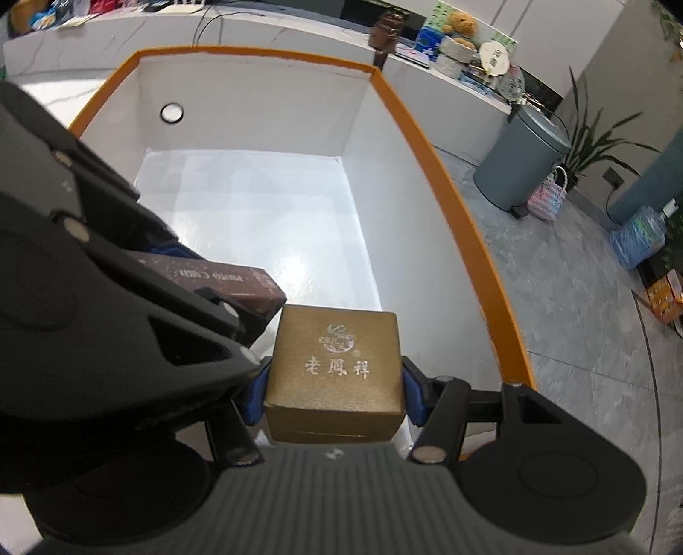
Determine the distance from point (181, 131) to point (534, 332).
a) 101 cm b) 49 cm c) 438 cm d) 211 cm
a

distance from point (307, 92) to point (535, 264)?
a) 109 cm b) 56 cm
a

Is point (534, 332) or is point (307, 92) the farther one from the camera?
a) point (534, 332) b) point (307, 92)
a

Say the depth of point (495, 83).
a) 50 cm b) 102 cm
b

